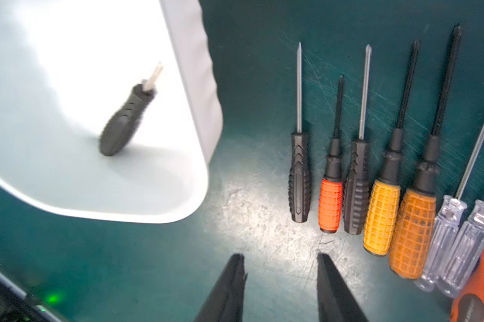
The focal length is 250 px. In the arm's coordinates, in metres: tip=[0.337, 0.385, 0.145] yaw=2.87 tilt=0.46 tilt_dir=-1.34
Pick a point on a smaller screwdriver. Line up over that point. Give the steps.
Smaller screwdriver: at (330, 192)
Going straight down, the gripper lands at: (312, 191)
Offset right in the image: about 0.015 m
Offset up in the image: about 0.002 m
Image right, in the arm's axes = (cos(yaw), sin(yaw)) = (cos(2.87), sin(2.87)) = (-0.963, 0.268)
Image up, in the arm's axes = (-sin(yaw), cos(yaw)) = (-0.268, -0.963)
Move = offset right * image right + offset up * image up = 0.015 * (-0.963, 0.268) + 0.002 * (-0.268, -0.963) = (-0.015, 0.002) m
Goal = tip + move = (0.337, 0.385) + (-0.015, 0.002) = (0.322, 0.387) m
Length of the move = sqrt((-0.015)^2 + 0.002^2) = 0.015 m
Lined up already (within 0.02 m)? 0.015 < 0.02, so yes
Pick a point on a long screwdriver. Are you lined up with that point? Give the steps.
Long screwdriver: at (387, 188)
Going straight down, the gripper lands at: (312, 191)
Offset right in the image: about 0.057 m
Offset up in the image: about 0.009 m
Image right, in the arm's axes = (cos(yaw), sin(yaw)) = (cos(2.87), sin(2.87)) = (-0.963, 0.268)
Image up, in the arm's axes = (-sin(yaw), cos(yaw)) = (-0.268, -0.963)
Move = offset right * image right + offset up * image up = 0.057 * (-0.963, 0.268) + 0.009 * (-0.268, -0.963) = (-0.057, 0.007) m
Goal = tip + move = (0.337, 0.385) + (-0.057, 0.007) = (0.280, 0.392) m
Length of the move = sqrt((-0.057)^2 + 0.007^2) = 0.057 m
Lined up (within 0.02 m)? 0.057 >= 0.02, so no
